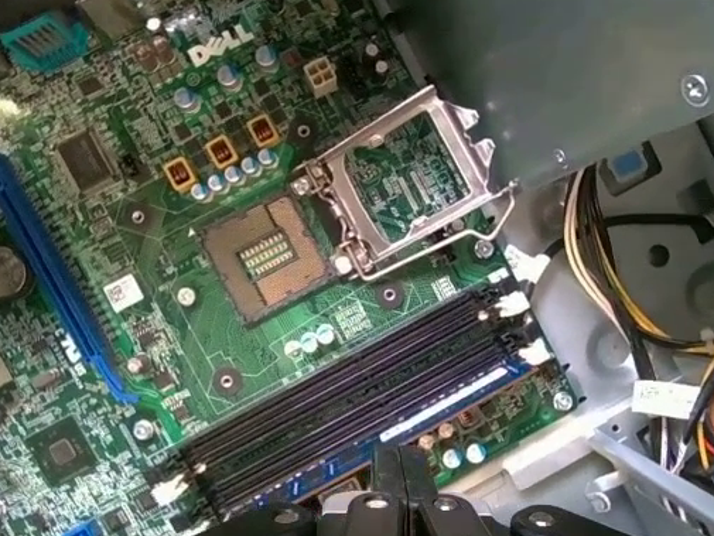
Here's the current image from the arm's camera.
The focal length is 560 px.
Tell me the distance between the camera and pixel <631, 453>. Answer: 20.5 centimetres
Estimate how far from the lens the strip seen at <436, 409> is. Answer: 20.5 centimetres
Can you tell if pixel <321, 420> is more than 17 centimetres away from the camera? Answer: yes
Compared to pixel <576, 38>, how much farther from the lens is pixel <471, 318>? Answer: 9.4 centimetres
How far away does pixel <383, 77> sit from the point where this was shot? Answer: 22.8 centimetres
Pixel <577, 368> — depth? Answer: 24.2 centimetres
the depth at pixel <518, 225>? Answer: 24.1 centimetres
